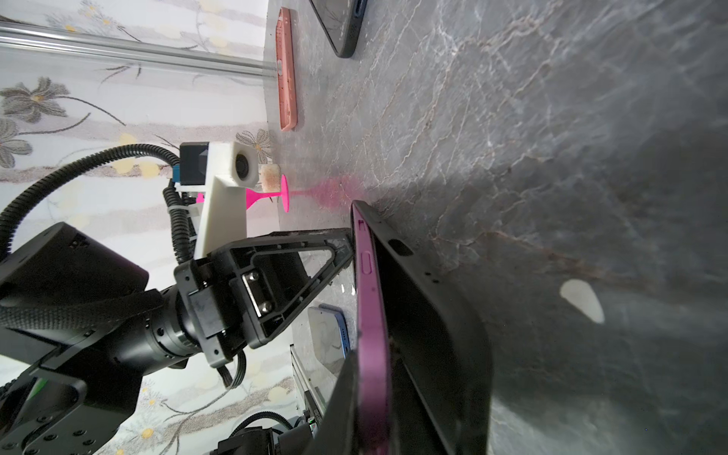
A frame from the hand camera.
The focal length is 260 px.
> Check whether the black phone case at (355,21) sits less than 0.25m away from the jaw tips. Answer yes or no.
Yes
> Please give the three-axis offset from the jaws to the purple phone.
0.001m right, 0.029m up, 0.016m back
